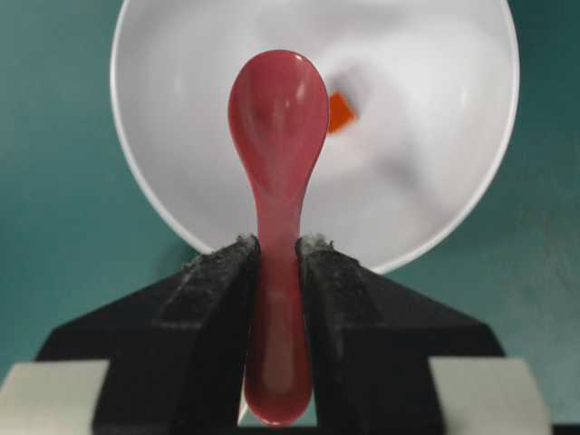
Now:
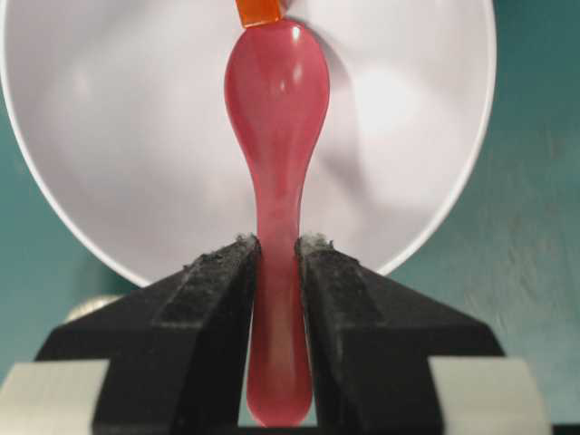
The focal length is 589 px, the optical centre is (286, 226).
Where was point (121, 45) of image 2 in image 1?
[207, 61]
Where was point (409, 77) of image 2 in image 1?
[448, 85]
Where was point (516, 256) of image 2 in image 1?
[550, 250]
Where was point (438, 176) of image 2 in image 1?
[471, 165]
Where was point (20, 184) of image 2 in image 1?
[114, 182]
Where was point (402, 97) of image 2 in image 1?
[443, 102]
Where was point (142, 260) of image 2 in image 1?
[219, 237]
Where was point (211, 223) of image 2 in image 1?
hidden
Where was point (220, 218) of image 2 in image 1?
hidden
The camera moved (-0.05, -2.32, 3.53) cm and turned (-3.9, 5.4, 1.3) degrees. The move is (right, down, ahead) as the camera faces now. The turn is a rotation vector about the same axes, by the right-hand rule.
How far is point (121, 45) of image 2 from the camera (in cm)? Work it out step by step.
Same point in image 1: (207, 61)
Lens distortion: small
Without the rotation = (207, 61) rotated by (3.9, -5.4, -1.3) degrees = (143, 16)
Shift in y = 16 - 45 = -29 px
Pixels from centre = 16 - 226 = -210 px
Depth = (focal length × move down - pixels from centre × move ahead) / shift = (589 × (-2.32) - (-210) × 3.53) / (-29) = (-1366.48 - (-741.3)) / (-29) = -625.18 / (-29) = 21.6 cm
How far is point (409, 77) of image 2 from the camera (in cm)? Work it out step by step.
Same point in image 1: (448, 85)
Lens distortion: small
Without the rotation = (448, 85) rotated by (3.9, -5.4, -1.3) degrees = (388, 42)
Shift in y = 42 - 77 = -35 px
Pixels from centre = 42 - 226 = -184 px
Depth = (focal length × move down - pixels from centre × move ahead) / shift = (589 × (-2.32) - (-184) × 3.53) / (-35) = (-1366.48 - (-649.52)) / (-35) = -716.96 / (-35) = 20.5 cm
